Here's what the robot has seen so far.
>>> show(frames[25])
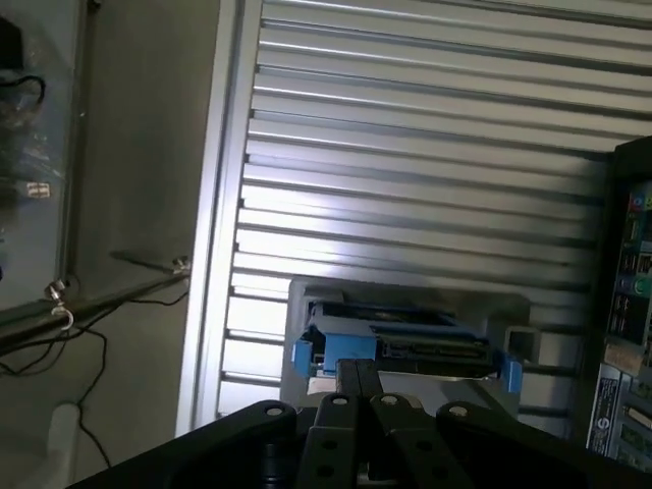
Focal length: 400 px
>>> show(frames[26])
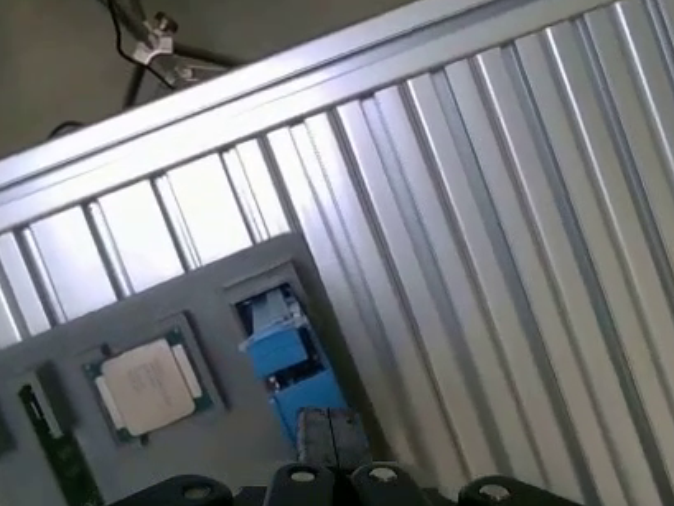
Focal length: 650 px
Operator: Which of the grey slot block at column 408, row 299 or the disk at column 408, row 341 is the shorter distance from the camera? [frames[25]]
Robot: the disk
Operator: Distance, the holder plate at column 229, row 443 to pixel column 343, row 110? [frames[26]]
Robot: 18.9 centimetres
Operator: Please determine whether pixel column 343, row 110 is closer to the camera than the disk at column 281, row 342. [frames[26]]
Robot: no
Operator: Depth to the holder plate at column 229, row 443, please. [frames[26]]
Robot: 34.8 centimetres
